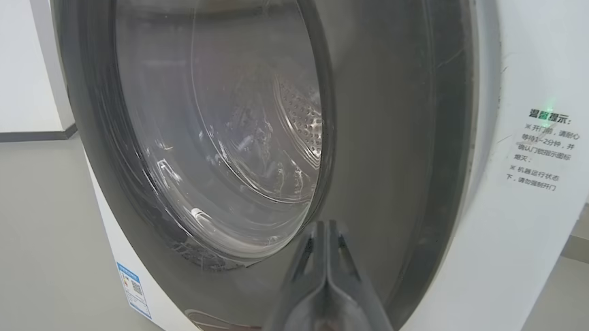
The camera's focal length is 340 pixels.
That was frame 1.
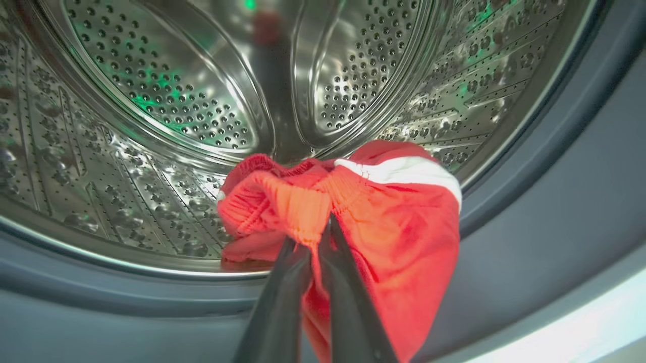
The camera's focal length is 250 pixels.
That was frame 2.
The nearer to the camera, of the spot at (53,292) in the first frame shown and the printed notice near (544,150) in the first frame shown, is the printed notice near (544,150) in the first frame shown.
